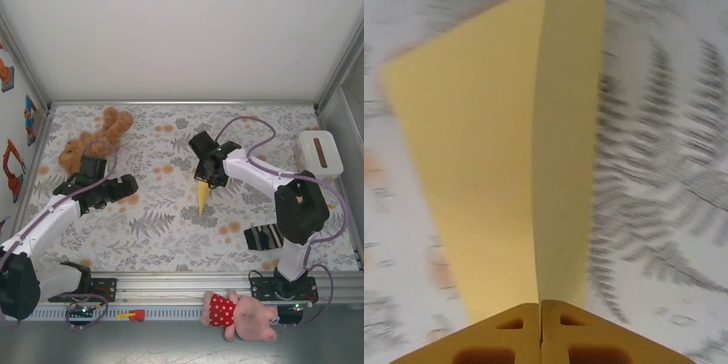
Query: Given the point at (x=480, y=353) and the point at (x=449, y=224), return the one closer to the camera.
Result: The point at (x=480, y=353).
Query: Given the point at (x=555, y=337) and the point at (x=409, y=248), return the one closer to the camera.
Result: The point at (x=555, y=337).
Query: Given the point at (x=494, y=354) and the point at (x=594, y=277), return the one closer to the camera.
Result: The point at (x=494, y=354).
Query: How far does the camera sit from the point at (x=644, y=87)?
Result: 15.3 centimeters.
